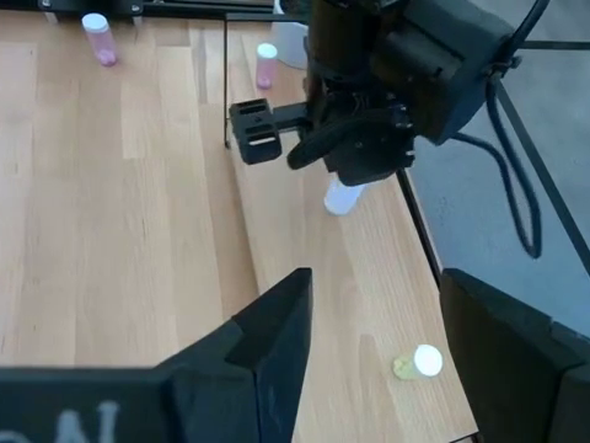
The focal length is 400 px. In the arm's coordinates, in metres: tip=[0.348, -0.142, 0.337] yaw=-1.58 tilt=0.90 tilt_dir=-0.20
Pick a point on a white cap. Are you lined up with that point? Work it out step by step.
White cap: at (428, 358)
Where the gripper would land, going straight down: (263, 398)
Gap right in the picture: about 0.133 m
Gap up in the picture: about 0.025 m
Picture right, in the arm's axes = (cos(yaw), sin(yaw)) = (cos(-1.58), sin(-1.58)) = (-0.009, -1.000)
Picture up, in the arm's axes = (-sin(yaw), cos(yaw)) = (1.000, -0.009)
Move = gap right * picture right + gap up * picture up = 0.133 * (-0.009, -1.000) + 0.025 * (1.000, -0.009) = (0.024, -0.133) m
Goal = tip + move = (0.348, -0.142) + (0.024, -0.133) = (0.372, -0.275) m
Length of the move = sqrt(0.024^2 + (-0.133)^2) = 0.135 m
Lined up (within 0.02 m)? 0.135 >= 0.02, so no
